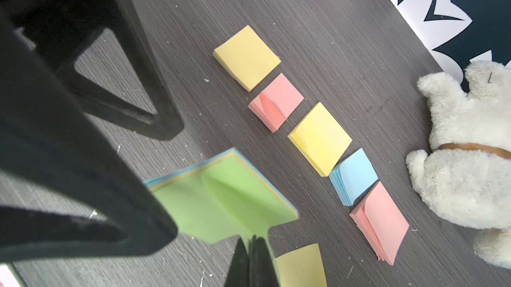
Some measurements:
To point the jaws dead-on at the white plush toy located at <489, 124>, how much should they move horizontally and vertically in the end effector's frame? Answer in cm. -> The gripper should go 34 cm to the right and 6 cm down.
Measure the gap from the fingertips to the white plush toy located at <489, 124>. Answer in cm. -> I estimate 41 cm.
